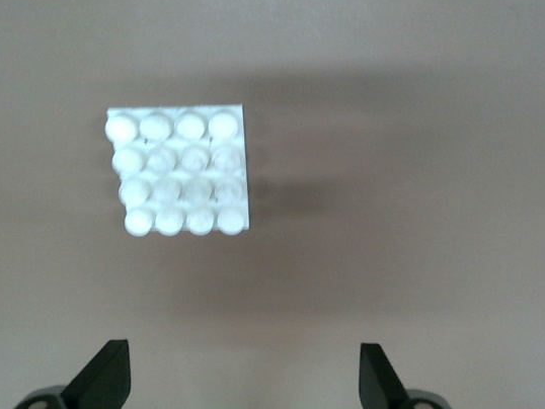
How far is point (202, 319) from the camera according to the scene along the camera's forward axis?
465 mm

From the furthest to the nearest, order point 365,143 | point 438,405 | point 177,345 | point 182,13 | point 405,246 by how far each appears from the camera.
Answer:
point 177,345 → point 405,246 → point 365,143 → point 182,13 → point 438,405

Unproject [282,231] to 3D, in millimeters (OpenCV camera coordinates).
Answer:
(10, 29, 418)

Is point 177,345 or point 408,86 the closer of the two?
point 408,86

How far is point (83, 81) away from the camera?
367mm

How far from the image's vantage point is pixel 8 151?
0.40m

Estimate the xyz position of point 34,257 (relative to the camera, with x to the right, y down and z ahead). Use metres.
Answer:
(-0.269, 0.060, 0.441)

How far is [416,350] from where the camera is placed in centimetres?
47.2

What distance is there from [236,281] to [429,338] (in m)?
0.24

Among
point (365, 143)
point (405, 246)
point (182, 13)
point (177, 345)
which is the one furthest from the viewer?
point (177, 345)

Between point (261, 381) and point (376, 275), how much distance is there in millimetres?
206

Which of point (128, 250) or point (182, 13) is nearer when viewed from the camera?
point (182, 13)

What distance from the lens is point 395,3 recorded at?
332mm

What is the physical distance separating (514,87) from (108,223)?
16.62 inches

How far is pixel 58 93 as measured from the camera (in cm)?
37.2

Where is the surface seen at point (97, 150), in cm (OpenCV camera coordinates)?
(-17.6, -5.4, 39.3)

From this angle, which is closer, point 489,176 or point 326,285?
point 489,176

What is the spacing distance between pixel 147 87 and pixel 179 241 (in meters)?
0.16

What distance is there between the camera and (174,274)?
1.455 feet

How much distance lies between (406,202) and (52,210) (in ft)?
1.23

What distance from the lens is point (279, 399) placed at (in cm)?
51.0

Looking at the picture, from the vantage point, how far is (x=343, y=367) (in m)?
0.49

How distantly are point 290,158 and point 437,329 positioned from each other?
0.889 feet
